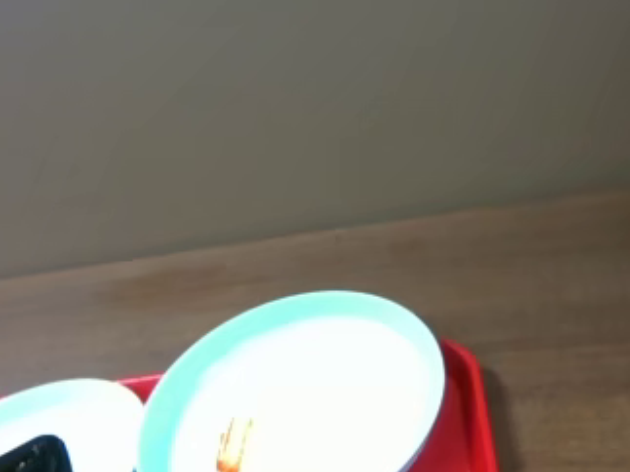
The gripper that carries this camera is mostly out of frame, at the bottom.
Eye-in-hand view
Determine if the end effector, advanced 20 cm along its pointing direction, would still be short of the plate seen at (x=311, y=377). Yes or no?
Yes.

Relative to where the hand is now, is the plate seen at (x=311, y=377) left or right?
Left.

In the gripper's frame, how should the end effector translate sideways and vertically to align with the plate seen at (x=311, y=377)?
4.5 cm left; 18.4 cm down.

